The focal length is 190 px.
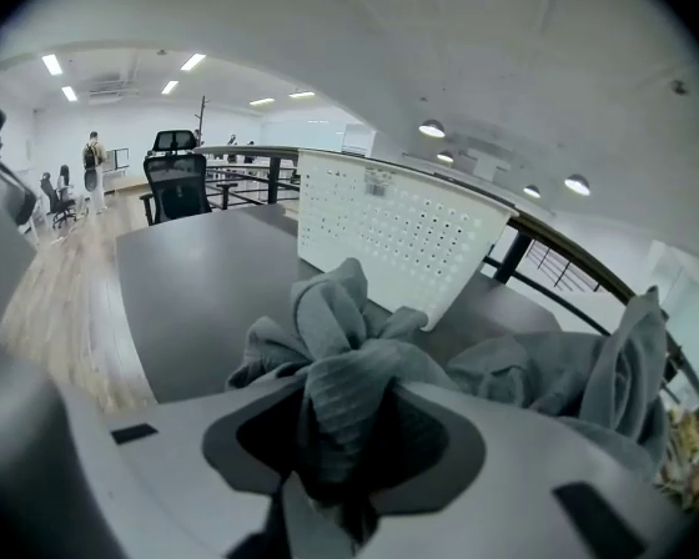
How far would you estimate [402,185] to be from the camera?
0.23 m

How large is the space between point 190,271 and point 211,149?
190.8cm

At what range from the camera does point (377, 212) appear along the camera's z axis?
0.26m

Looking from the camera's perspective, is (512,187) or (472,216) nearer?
(472,216)

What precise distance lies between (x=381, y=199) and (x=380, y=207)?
1.3 cm

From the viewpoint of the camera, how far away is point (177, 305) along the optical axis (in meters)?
0.21

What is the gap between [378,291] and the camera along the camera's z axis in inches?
12.57

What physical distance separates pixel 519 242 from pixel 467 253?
639 millimetres

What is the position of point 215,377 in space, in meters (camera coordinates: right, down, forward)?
(-0.137, 0.099, 0.154)

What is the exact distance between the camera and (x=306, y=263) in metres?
0.38

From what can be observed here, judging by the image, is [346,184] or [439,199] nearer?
[439,199]

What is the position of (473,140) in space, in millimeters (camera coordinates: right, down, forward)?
(3220, -3635, 3745)

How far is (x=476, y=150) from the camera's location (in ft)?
13.45

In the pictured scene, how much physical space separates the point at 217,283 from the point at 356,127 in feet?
19.33

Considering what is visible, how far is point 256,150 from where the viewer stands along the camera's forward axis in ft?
3.51

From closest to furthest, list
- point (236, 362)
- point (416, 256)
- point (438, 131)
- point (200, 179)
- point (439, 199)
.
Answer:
point (236, 362)
point (439, 199)
point (416, 256)
point (200, 179)
point (438, 131)

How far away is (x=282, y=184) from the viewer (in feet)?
3.59
